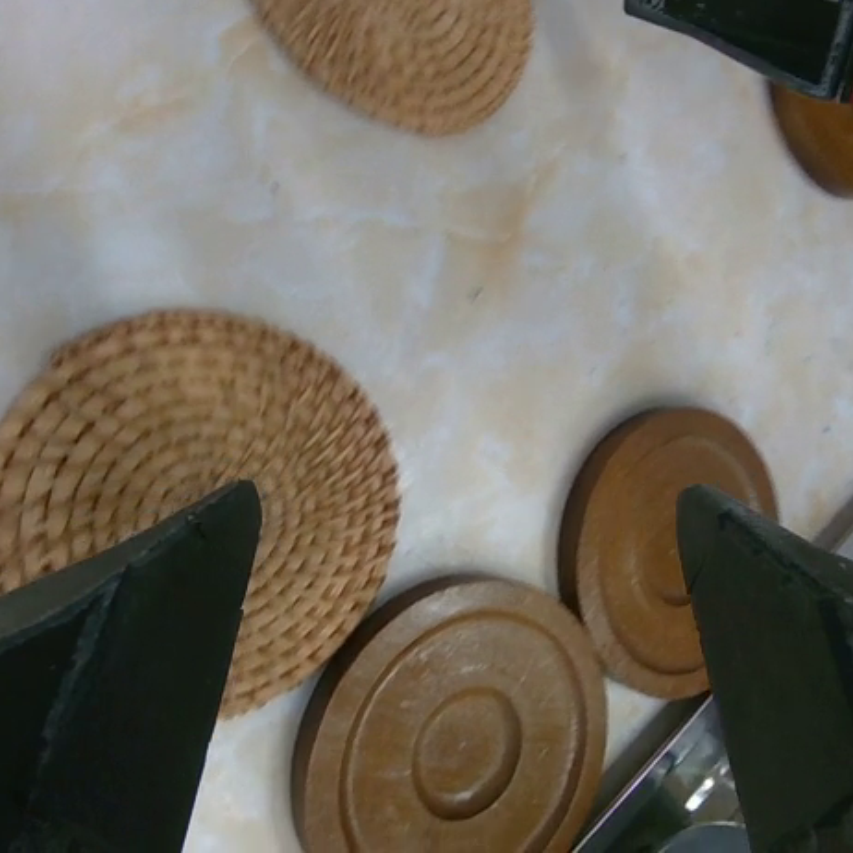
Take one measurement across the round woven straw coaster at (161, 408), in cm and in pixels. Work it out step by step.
Physical size ≈ 10.7 cm
Opposite edges: (11, 406), (380, 585)
Size in pixels = √((380 - 11)² + (585 - 406)²) = 410 px
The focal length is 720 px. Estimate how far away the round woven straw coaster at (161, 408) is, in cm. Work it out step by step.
Distance from the camera = focal length · physical size / size in pixels = 720 · 10.7 / 410 = 18.8 cm
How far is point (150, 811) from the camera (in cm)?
10.0
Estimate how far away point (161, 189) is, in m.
0.186
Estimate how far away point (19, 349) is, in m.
0.170
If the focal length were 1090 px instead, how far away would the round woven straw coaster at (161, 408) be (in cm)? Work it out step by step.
Distance from the camera = focal length · physical size / size in pixels = 1090 · 10.7 / 410 = 28.4 cm
